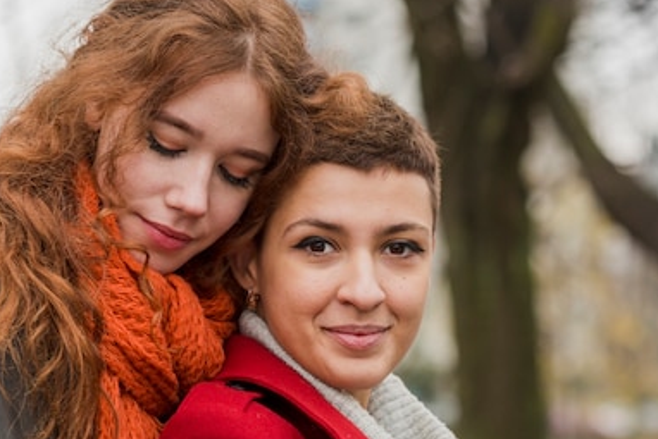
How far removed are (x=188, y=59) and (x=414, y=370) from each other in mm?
16954

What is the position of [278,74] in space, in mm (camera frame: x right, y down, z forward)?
(-100, -285, 2698)

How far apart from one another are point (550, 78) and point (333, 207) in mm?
6062

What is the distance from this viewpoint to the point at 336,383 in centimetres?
270

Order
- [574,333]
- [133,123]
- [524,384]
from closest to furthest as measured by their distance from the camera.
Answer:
[133,123], [524,384], [574,333]

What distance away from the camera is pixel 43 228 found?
2.51m

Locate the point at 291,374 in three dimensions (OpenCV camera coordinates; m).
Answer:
(-0.07, 0.30, 2.68)

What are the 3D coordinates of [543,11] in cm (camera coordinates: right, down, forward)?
(120, -116, 768)

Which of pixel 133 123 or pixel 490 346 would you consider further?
pixel 490 346

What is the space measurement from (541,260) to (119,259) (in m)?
14.0

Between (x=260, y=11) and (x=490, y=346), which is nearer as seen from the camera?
(x=260, y=11)

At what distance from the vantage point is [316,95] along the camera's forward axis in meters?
2.76

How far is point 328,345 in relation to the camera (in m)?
2.68

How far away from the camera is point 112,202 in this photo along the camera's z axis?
2637 millimetres

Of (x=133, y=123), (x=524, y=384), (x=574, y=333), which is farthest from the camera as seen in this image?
(x=574, y=333)

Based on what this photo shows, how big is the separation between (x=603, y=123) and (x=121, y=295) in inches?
380

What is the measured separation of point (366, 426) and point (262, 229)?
0.45m

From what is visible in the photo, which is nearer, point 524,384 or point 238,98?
point 238,98

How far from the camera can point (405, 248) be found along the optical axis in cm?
273

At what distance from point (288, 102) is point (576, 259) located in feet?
52.1

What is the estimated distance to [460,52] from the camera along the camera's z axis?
8337mm

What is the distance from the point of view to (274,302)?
2.73m

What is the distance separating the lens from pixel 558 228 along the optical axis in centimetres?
1935
